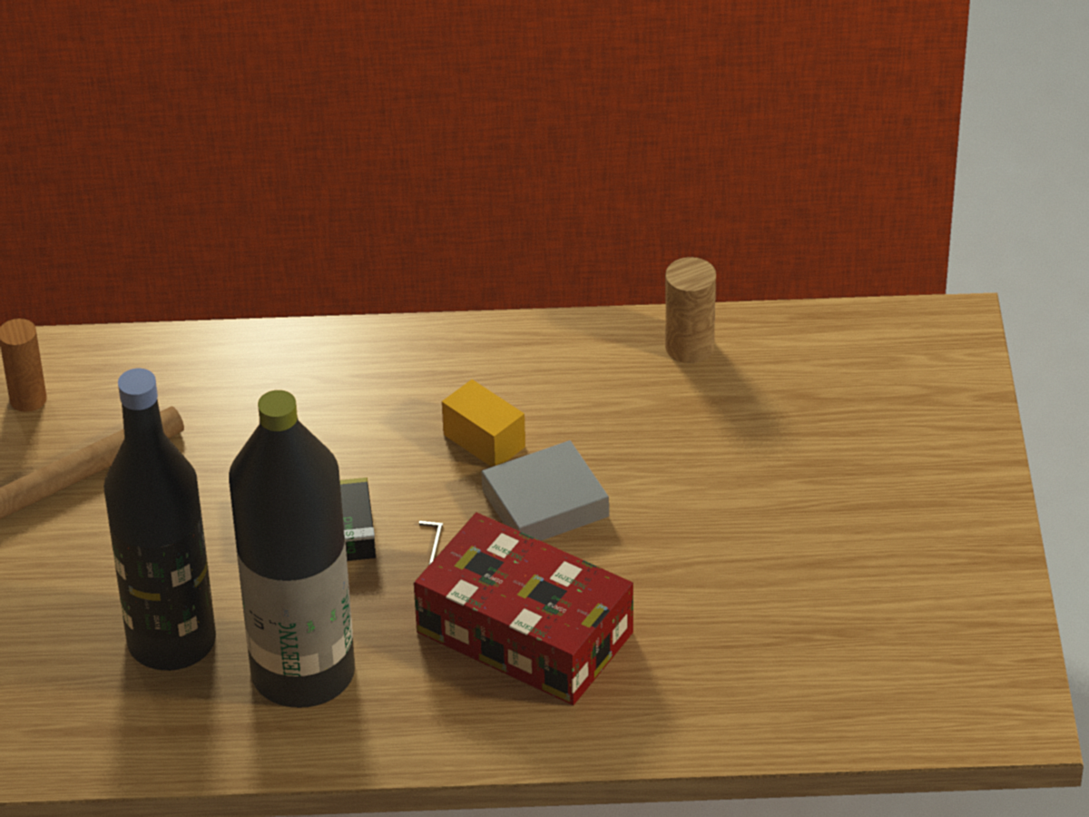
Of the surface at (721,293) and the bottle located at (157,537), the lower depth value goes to the bottle located at (157,537).
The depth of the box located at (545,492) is 3.12 meters.
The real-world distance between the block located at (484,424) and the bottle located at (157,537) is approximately 0.38 meters.
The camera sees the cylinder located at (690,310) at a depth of 3.22 meters.
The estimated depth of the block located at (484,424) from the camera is 3.16 meters.
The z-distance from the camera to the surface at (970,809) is 3.95 meters.
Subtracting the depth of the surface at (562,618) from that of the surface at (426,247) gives 0.77 meters.
